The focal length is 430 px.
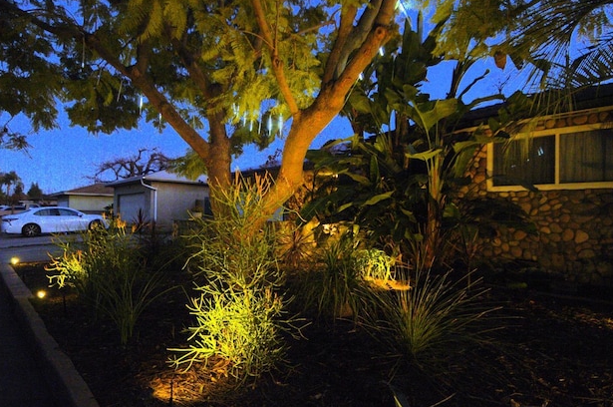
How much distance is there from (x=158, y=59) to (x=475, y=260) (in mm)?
9359

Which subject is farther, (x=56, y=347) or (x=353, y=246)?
(x=353, y=246)

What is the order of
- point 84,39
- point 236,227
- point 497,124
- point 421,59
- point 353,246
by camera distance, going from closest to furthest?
1. point 236,227
2. point 353,246
3. point 497,124
4. point 421,59
5. point 84,39

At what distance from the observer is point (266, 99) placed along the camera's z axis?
843 cm

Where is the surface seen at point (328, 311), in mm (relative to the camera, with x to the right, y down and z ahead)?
(246, 1211, 4781)

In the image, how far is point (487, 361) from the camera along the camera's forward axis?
11.8 feet

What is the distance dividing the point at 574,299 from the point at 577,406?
12.1ft

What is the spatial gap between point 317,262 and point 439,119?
3.18 meters

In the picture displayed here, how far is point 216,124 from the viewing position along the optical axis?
9571mm

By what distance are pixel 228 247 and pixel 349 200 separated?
130 inches

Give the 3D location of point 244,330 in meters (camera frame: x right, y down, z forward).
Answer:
(-0.50, 1.03, 3.44)

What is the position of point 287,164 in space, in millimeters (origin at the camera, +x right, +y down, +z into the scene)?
(-309, -643, 6983)

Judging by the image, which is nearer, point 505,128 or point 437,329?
point 437,329

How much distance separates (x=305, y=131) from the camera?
6.76m

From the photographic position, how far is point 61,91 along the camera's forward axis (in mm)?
10353

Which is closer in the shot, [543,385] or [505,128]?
[543,385]

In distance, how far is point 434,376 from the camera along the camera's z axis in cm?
323

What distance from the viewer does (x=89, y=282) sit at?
19.2 feet

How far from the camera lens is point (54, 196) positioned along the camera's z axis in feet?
136

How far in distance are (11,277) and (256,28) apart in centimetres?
710

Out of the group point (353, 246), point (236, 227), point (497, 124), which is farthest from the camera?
point (497, 124)

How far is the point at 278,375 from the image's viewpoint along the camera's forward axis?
3487mm

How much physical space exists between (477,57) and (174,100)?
9.12 m
